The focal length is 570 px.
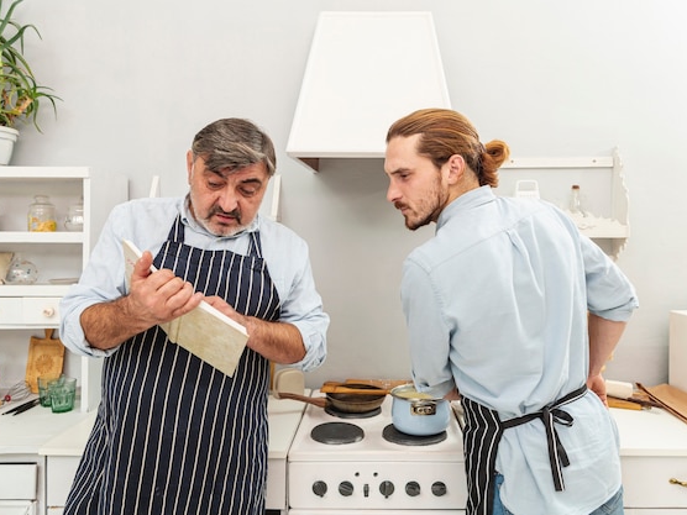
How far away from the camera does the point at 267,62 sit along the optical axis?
2275mm

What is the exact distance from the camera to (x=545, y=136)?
2231mm

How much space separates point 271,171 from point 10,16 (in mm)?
1545

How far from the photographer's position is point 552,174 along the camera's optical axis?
87.5 inches

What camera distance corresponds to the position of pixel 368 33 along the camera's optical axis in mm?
1965

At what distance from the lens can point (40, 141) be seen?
232 cm

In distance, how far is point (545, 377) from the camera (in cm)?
127

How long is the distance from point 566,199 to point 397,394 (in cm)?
107

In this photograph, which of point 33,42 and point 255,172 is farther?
point 33,42

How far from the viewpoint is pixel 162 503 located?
1.35 m

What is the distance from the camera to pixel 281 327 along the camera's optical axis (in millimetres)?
1439

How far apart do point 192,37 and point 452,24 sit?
104 cm

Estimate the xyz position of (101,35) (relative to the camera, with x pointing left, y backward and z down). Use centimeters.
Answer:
(97, -230, -89)

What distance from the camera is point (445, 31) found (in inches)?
88.3

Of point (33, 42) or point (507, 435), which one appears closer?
point (507, 435)

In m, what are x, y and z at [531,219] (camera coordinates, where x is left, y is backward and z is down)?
(-0.43, -1.28, -0.09)

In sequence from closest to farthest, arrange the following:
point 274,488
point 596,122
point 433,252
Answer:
1. point 433,252
2. point 274,488
3. point 596,122

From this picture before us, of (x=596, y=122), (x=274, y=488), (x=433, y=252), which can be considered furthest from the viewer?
(x=596, y=122)

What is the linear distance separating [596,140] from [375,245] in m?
0.96

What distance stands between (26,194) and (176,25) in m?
0.91

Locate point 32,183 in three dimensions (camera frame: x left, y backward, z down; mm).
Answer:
(1236, -2288, -295)

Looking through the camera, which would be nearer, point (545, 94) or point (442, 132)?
point (442, 132)

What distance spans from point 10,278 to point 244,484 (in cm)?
137
